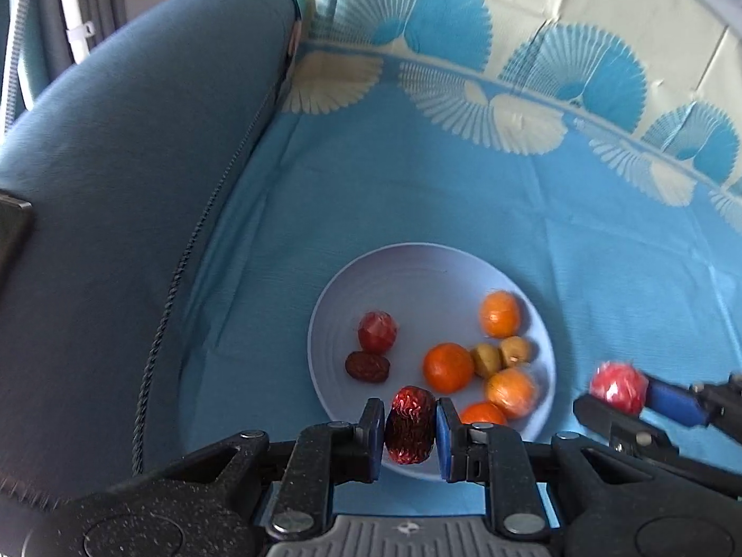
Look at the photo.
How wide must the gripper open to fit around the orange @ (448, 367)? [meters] ~0.04 meters
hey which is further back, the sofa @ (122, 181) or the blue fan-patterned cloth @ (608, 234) the blue fan-patterned cloth
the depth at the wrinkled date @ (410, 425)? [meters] ~0.14 meters
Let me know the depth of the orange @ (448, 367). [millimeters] ~279 millimeters
